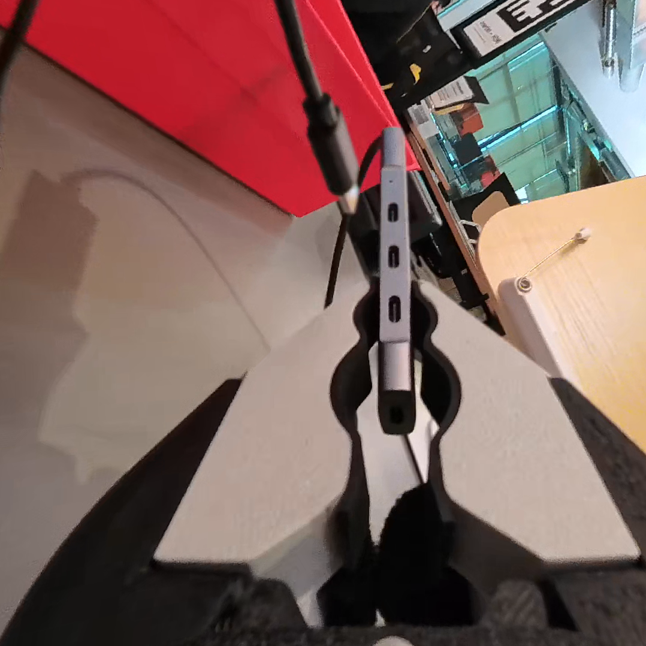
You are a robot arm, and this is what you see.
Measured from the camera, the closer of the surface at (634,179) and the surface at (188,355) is the surface at (188,355).
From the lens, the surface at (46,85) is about 22 cm away.
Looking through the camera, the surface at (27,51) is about 22 cm away.
